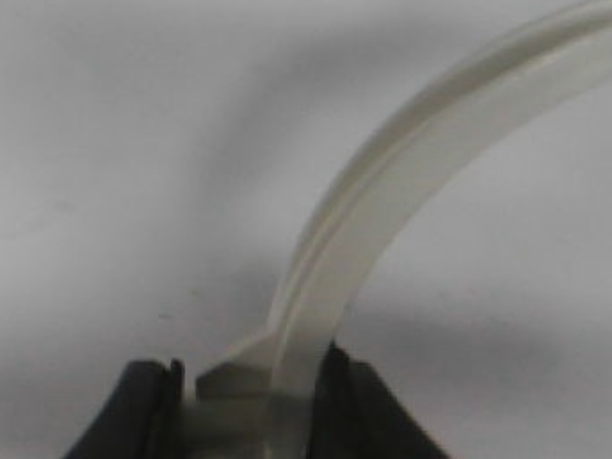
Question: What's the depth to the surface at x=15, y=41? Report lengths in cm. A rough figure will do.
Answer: Roughly 18 cm.

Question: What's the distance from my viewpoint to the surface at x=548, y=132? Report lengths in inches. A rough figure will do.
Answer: It's roughly 8 in from the lens.

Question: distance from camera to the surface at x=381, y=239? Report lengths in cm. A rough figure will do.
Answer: The depth is 11 cm.

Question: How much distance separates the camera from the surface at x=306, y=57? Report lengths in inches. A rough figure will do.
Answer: Around 7 in.

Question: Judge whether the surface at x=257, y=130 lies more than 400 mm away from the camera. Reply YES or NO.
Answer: NO

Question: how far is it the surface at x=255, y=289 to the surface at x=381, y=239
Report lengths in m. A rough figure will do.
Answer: roughly 0.08 m

